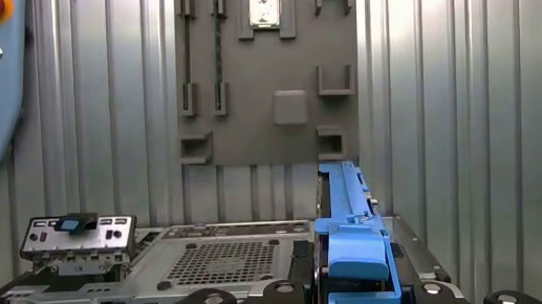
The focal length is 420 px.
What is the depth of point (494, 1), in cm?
49.5
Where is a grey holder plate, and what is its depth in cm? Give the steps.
Pixel: (266, 70)
Edge pixels: (176, 71), (356, 67)
Size in the image = sqrt((356 - 176)^2 + (71 - 67)^2) = 180 px
Actual size ≈ 20.2 cm
Depth = focal length * actual size / size in the image = 420 * 20.2 / 180 = 47.1 cm
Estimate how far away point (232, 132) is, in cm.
47.5
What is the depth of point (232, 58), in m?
0.472
